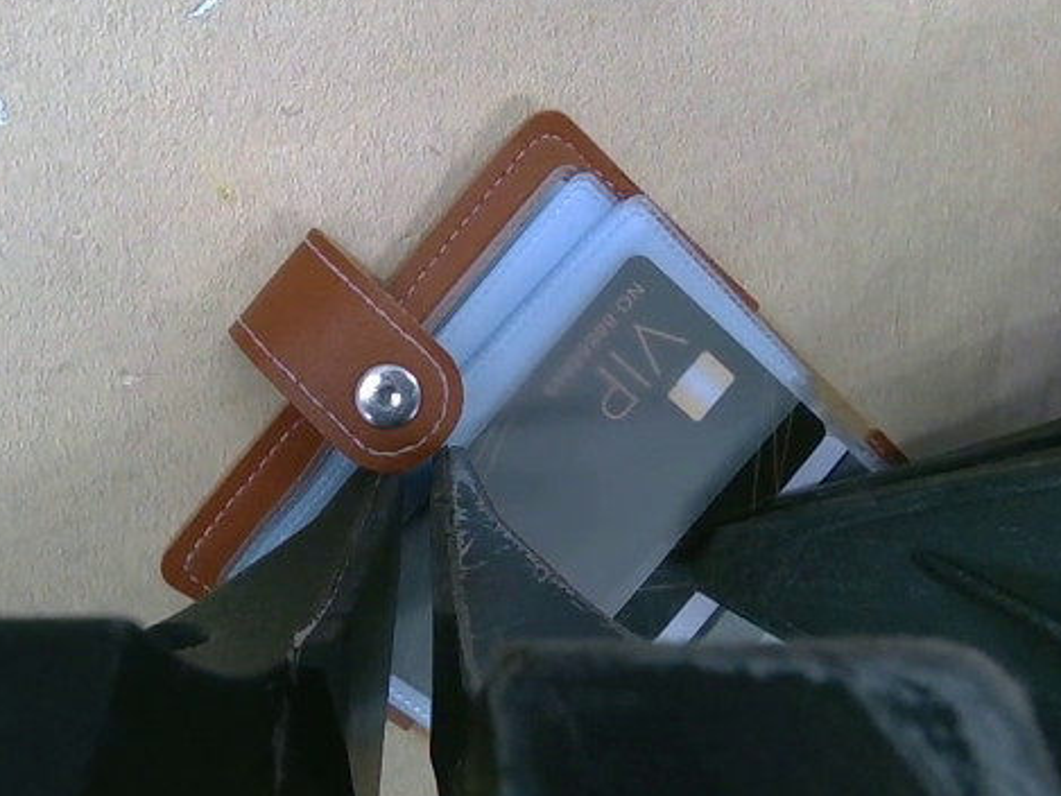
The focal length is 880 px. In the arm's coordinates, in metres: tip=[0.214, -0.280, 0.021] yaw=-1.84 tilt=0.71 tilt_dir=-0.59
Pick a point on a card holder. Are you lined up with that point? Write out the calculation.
Card holder: at (322, 335)
Where the gripper would land if lowered straight down: (402, 448)
Offset right in the image ≈ -0.016 m
Offset up in the image ≈ 0.023 m
Image right, in the arm's axes = (cos(yaw), sin(yaw)) = (cos(-1.84), sin(-1.84)) = (-0.266, -0.964)
Image up, in the arm's axes = (-sin(yaw), cos(yaw)) = (0.964, -0.266)
Move = offset right × image right + offset up × image up = -0.016 × (-0.266, -0.964) + 0.023 × (0.964, -0.266) = (0.026, 0.009) m
Target = tip + move = (0.214, -0.280) + (0.026, 0.009) = (0.240, -0.271) m
Distance to move = √(0.026² + 0.009²) = 0.028 m
Lined up (within 0.02 m)? 0.028 ≥ 0.02, so no
